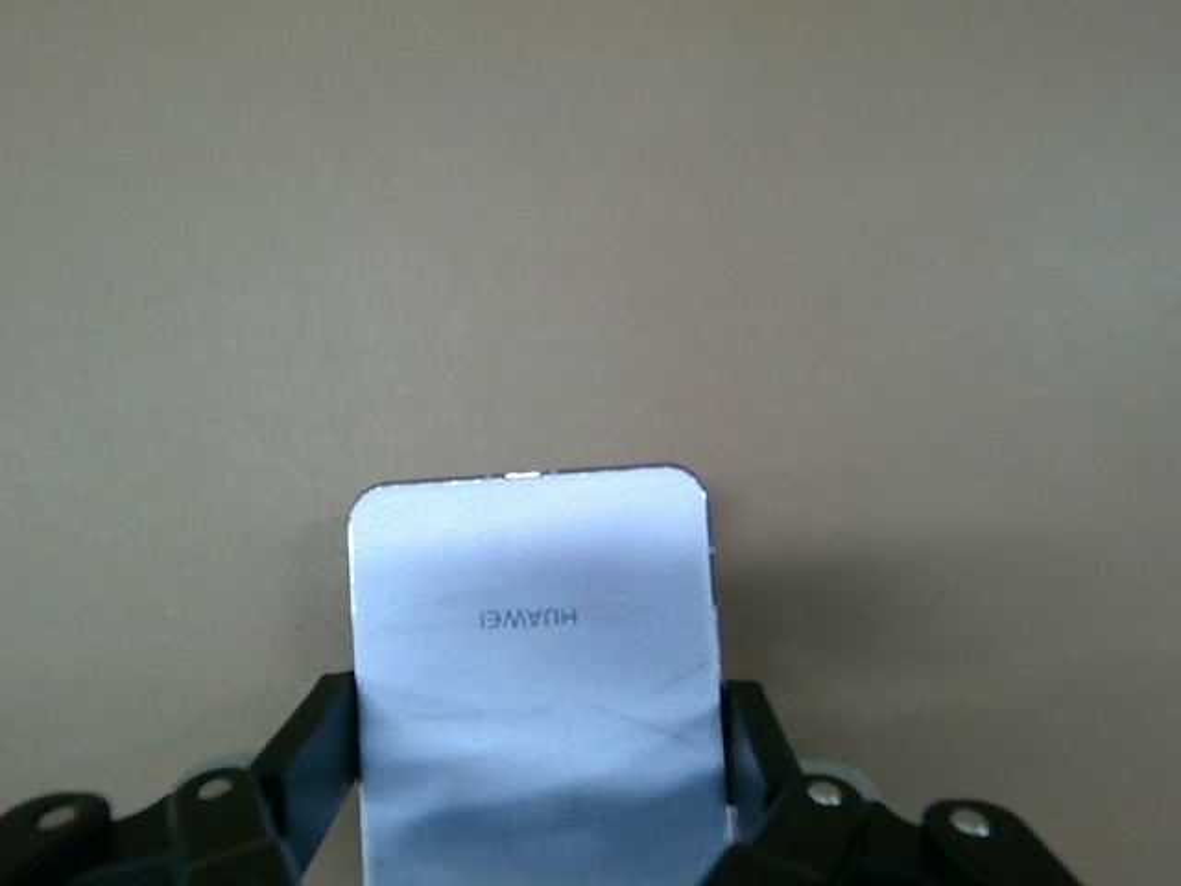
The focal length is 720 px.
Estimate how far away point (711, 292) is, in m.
0.191
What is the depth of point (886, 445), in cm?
19.0
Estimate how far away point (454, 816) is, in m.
0.140
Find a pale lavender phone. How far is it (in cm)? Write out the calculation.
Location: (539, 663)
Edge pixels: (359, 689), (720, 673)
Size in pixels = √((720 - 359)² + (689 - 673)²) = 361 px
Real size ≈ 7.3 cm
Distance from the camera = focal length × real size / size in pixels = 720 × 7.3 / 361 = 14.6 cm
